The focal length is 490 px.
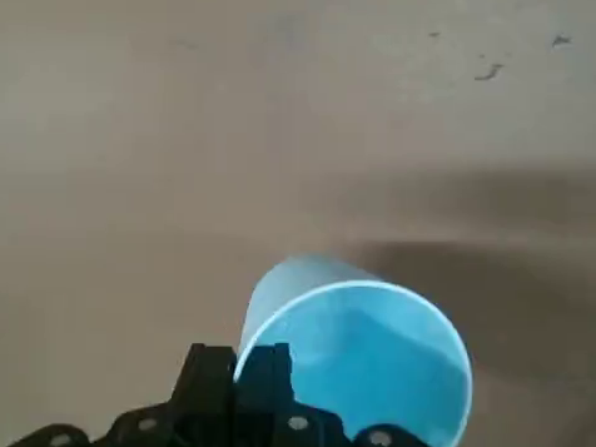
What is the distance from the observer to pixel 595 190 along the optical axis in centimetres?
25.7

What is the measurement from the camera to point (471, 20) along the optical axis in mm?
259

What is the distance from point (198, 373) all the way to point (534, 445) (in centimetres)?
25.7

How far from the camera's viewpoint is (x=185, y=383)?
0.120 metres

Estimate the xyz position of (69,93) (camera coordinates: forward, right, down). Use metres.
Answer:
(0.365, -0.178, -0.101)

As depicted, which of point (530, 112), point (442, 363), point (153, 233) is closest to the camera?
point (442, 363)

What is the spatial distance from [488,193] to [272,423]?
210mm

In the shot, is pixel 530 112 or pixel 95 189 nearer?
pixel 530 112

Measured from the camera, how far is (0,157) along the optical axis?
407 millimetres

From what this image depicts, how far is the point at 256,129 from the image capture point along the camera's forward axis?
1.038 ft

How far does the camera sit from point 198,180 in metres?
0.341

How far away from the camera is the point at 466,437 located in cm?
31.1

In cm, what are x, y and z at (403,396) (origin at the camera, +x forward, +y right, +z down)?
(17.2, 3.7, 6.1)

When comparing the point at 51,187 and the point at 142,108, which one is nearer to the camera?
the point at 142,108

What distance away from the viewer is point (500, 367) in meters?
0.294

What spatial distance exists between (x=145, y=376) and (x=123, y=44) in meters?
0.264

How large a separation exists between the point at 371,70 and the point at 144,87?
0.163m
